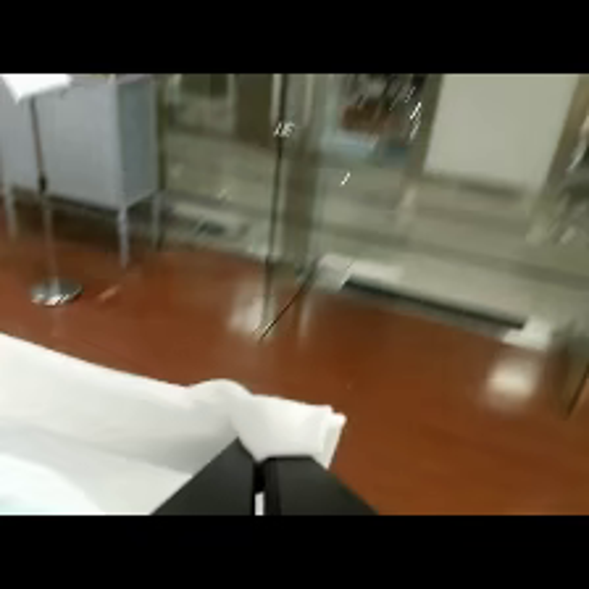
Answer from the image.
camera depth of the spot at pixel column 188, row 327 ... 2.13 m
camera depth of the spot at pixel column 193, row 498 ... 0.14 m
camera depth of the spot at pixel column 395, row 298 ... 2.40 m
camera depth of the spot at pixel column 214, row 240 ... 2.60 m
camera depth of the spot at pixel column 103, row 322 ... 2.13 m
